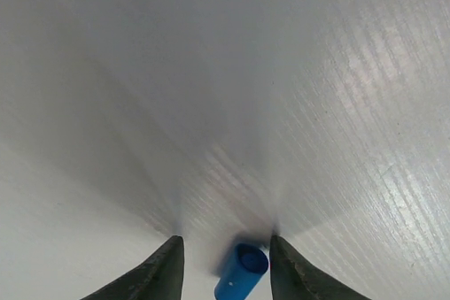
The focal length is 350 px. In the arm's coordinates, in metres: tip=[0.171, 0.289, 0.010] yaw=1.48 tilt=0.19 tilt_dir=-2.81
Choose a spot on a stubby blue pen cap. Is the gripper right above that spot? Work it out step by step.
Stubby blue pen cap: at (246, 265)
Going straight down, the gripper lands at: (226, 237)
Gap right in the picture ≈ 0.010 m
Gap up in the picture ≈ -0.007 m
Picture right, in the arm's axes = (cos(yaw), sin(yaw)) = (cos(1.48), sin(1.48)) = (0.091, 0.996)
Picture up, in the arm's axes = (-sin(yaw), cos(yaw)) = (-0.996, 0.091)
Move = gap right * picture right + gap up * picture up = 0.010 * (0.091, 0.996) + (-0.007) * (-0.996, 0.091) = (0.008, 0.009) m
Target = tip + move = (0.171, 0.289) + (0.008, 0.009) = (0.179, 0.298) m
Length of the move = sqrt(0.008^2 + 0.009^2) = 0.012 m
Lined up (within 0.02 m)? 0.012 < 0.02, so yes
